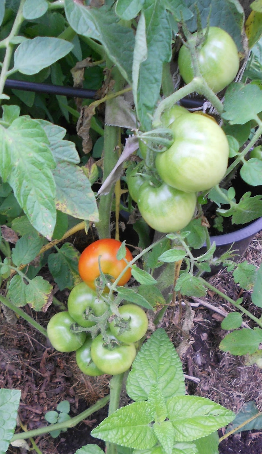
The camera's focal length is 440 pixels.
depth of the cluster of green tomato at (188,145) (meters): 0.44
d(pixel (21,288), the black irrigation hose at (78,91)) (meters): 0.34
the green tomato leaf at (147,58) distance from the cluster of green tomato at (188,145) (meters): 0.11
the black irrigation hose camera depth (meters): 0.61
